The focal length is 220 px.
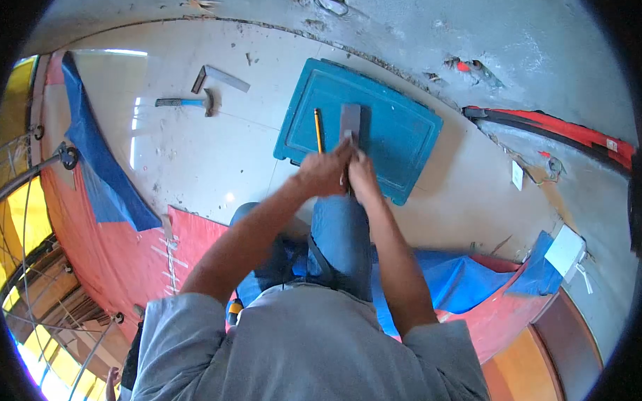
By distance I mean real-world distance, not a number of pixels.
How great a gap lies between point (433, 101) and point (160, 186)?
106.9 cm

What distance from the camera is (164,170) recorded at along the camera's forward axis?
0.700 m

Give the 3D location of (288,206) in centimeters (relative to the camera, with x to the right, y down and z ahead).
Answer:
(-6.1, 1.1, 40.7)

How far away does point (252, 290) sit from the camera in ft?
1.661

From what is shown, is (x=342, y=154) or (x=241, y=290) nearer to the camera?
(x=342, y=154)

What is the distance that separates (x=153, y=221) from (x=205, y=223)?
32.1 cm

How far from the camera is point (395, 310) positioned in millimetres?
370

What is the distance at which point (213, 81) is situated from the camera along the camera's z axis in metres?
0.571

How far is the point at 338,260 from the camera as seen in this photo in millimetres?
525

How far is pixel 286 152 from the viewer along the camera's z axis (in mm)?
575

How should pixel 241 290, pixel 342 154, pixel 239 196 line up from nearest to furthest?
pixel 342 154 < pixel 241 290 < pixel 239 196

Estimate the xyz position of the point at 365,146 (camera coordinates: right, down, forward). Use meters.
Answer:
(0.116, -0.140, 0.541)

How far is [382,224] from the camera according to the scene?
0.417 meters

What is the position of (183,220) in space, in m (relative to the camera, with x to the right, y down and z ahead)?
(-0.578, 0.082, 0.779)

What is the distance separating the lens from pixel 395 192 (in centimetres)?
60.1

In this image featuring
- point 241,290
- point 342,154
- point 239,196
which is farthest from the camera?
point 239,196

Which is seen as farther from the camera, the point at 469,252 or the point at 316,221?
the point at 469,252

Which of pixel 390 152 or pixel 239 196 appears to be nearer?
pixel 390 152

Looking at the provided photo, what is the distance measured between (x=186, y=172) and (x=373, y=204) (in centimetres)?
68.3

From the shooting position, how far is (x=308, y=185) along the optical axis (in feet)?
1.399

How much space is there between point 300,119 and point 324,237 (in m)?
0.316

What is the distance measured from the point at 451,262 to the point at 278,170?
78.5 centimetres

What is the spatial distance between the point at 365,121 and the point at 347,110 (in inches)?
2.13
